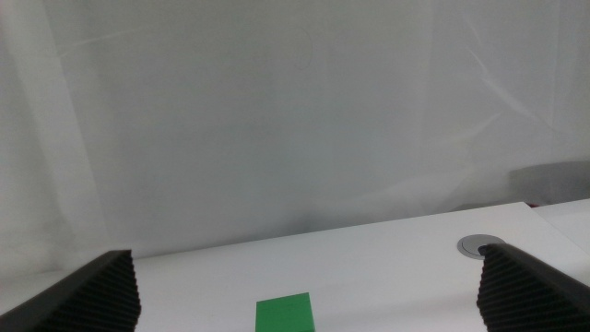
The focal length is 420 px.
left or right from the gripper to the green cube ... left
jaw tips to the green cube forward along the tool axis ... 21.2 centimeters
